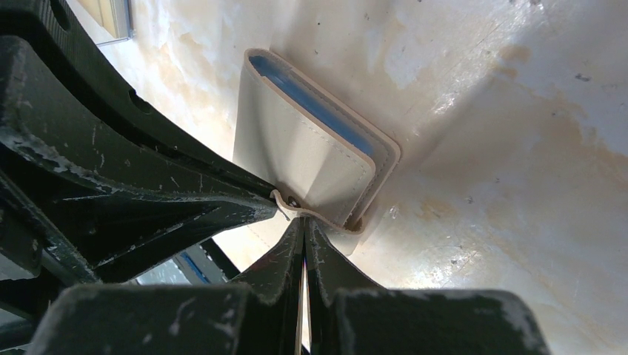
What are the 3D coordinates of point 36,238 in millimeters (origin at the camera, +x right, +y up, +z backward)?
(-72, -15, -82)

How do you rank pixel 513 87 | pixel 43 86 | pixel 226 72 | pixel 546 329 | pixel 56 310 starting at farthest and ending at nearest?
pixel 226 72, pixel 546 329, pixel 513 87, pixel 43 86, pixel 56 310

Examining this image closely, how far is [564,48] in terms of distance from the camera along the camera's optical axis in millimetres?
75

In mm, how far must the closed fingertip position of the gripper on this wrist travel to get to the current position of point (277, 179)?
25

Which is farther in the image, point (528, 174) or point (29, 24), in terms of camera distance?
point (528, 174)

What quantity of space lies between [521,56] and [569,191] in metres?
0.040

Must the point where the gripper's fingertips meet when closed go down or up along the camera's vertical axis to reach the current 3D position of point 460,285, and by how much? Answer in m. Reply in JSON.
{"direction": "down", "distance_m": 0.022}

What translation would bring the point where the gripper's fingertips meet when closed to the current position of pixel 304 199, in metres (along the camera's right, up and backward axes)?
(-0.001, 0.012, 0.005)

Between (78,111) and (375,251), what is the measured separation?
0.417ft

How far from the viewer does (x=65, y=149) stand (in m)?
0.066

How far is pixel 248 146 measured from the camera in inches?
6.25

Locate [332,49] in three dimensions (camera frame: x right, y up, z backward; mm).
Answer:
(7, 48, -118)

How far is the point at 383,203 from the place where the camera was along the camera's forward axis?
0.136 meters

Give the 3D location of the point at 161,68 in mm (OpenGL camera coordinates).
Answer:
(-103, 75, -215)

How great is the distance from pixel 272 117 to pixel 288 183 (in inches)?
1.20

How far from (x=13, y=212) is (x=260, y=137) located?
3.59 inches

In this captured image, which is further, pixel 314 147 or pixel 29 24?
pixel 314 147

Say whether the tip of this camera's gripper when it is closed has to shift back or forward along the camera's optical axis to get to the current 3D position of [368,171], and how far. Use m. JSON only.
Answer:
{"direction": "back", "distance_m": 0.034}

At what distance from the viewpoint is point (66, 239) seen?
0.088 m

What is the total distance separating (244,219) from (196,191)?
0.142 ft

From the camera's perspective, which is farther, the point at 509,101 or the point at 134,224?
the point at 134,224

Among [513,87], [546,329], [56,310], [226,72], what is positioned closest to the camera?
[56,310]

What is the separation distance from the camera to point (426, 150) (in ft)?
0.367

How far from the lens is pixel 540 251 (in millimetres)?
101

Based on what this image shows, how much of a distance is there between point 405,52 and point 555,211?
0.065 metres

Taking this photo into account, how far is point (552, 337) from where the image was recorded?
112mm

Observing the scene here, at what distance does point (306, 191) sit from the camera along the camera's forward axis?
0.141 metres
